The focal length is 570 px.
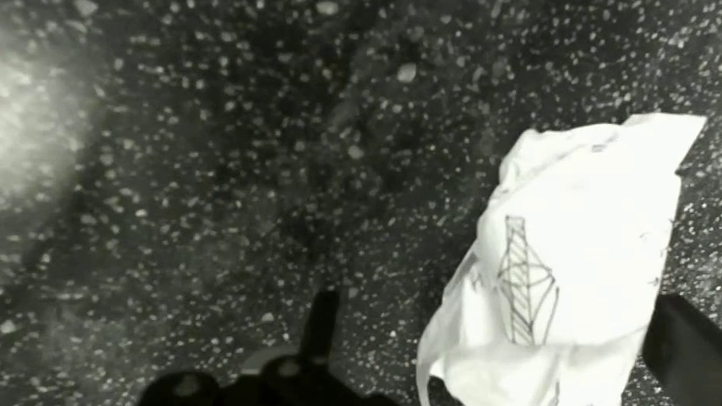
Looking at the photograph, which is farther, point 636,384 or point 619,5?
point 636,384

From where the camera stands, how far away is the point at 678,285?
8.54 inches

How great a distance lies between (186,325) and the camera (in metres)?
0.16

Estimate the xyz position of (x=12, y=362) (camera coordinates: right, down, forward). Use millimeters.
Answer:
(-92, 43, 154)

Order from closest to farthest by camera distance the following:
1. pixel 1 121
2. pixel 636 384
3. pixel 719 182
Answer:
pixel 1 121, pixel 719 182, pixel 636 384

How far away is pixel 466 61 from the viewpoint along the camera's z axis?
15.0 centimetres

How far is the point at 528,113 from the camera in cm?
16.2

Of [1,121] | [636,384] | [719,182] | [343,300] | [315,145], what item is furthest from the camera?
[636,384]

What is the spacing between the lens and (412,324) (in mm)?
188

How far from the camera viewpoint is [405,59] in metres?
0.14

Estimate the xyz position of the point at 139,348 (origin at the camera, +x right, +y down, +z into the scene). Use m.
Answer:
(-0.063, 0.041, 0.163)

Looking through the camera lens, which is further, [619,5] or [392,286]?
[392,286]

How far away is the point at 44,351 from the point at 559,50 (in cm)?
16.1

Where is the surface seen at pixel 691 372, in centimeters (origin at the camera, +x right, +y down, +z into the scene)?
(8.0, 4.1, 13.2)

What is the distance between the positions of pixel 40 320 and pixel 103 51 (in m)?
0.07

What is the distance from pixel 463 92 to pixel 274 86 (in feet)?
0.17

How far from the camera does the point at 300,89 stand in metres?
0.14

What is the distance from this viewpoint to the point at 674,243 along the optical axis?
20.5cm

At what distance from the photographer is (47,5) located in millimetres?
120

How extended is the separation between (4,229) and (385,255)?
9.7 centimetres

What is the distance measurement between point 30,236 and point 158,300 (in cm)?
3.5

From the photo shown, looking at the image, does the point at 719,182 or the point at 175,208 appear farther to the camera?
the point at 719,182

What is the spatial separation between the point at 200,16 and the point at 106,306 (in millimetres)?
80
